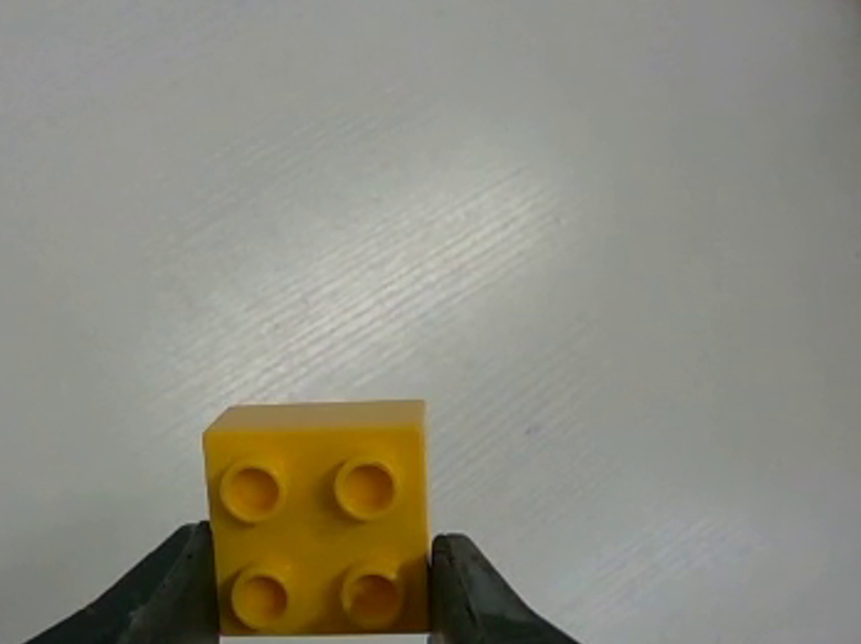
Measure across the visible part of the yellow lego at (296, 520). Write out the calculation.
Actual size ≈ 3.1 cm
Opposite edges: (210, 523), (427, 516)
Size in pixels = √((427 - 210)² + (523 - 516)²) = 217 px
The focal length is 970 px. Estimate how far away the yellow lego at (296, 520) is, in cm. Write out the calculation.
Depth = focal length × actual size / size in pixels = 970 × 3.1 / 217 = 13.9 cm
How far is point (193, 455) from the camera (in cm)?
39.6
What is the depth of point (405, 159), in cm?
42.3
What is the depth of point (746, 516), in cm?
46.0
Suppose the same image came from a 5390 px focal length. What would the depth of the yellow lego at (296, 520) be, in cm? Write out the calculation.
Depth = focal length × actual size / size in pixels = 5390 × 3.1 / 217 = 77.0 cm
